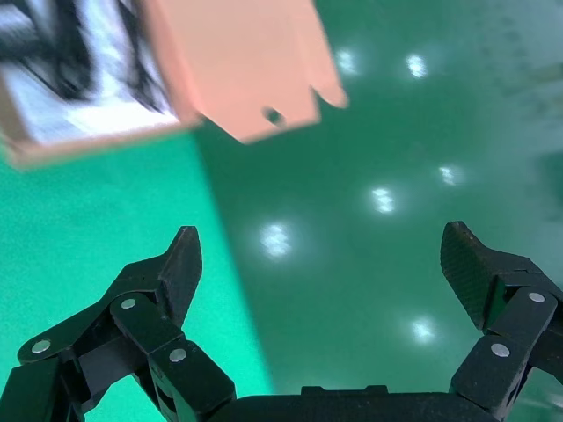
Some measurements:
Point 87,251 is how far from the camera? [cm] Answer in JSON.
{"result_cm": 37.6}
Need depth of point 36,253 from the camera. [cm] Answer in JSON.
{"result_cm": 35.4}
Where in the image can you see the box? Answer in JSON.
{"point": [9, 145]}
